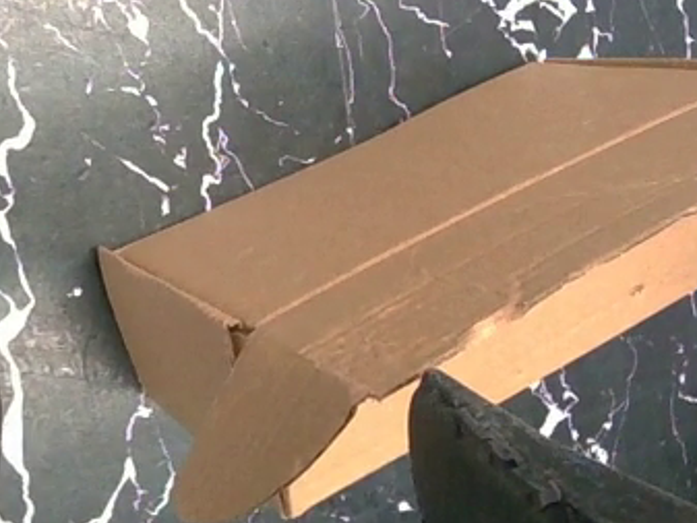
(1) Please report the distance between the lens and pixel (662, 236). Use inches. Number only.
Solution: 9.8
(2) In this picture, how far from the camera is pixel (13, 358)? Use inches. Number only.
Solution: 10.0
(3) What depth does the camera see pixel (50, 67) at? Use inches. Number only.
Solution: 9.8
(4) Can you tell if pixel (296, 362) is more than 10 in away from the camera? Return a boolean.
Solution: false
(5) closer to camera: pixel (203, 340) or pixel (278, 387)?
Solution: pixel (278, 387)
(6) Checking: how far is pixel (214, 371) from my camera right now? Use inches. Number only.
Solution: 8.1
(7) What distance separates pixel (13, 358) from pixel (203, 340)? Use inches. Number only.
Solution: 3.3
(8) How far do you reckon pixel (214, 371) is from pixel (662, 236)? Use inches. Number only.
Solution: 4.9
